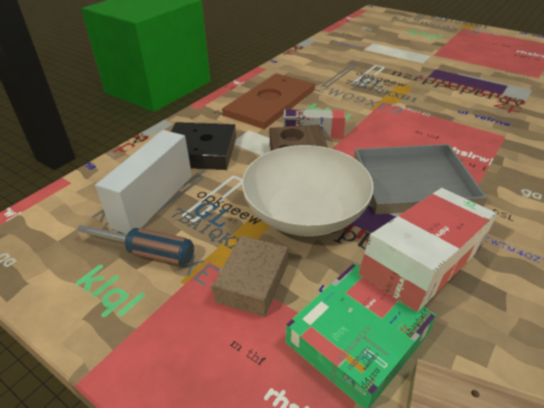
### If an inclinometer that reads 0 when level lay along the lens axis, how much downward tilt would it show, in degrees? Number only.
40

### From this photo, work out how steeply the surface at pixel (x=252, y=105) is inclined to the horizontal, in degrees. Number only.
0

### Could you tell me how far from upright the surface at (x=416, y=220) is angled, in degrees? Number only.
78

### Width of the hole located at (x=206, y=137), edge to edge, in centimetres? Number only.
1.6

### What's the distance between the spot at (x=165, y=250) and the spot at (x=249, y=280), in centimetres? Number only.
8.2

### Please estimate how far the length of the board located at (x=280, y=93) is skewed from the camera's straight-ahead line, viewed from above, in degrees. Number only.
34

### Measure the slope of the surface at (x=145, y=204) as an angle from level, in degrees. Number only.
90

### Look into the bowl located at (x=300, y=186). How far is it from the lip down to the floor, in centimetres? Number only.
3.4

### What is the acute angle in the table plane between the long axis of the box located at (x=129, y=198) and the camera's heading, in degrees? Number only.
25

